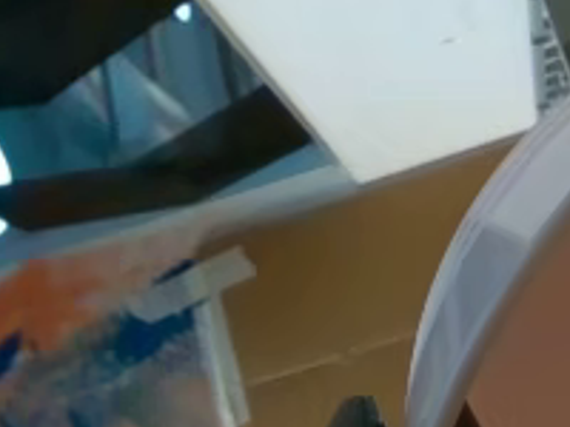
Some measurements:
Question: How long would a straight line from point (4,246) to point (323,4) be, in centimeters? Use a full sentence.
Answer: The actual distance between point (4,246) and point (323,4) is close to 80.3 centimetres.

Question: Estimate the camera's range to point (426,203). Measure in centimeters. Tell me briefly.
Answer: The depth at point (426,203) is 127.6 centimetres.

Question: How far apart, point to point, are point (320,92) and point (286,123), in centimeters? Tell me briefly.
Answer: Point (320,92) and point (286,123) sit about 17.6 centimetres from each other.

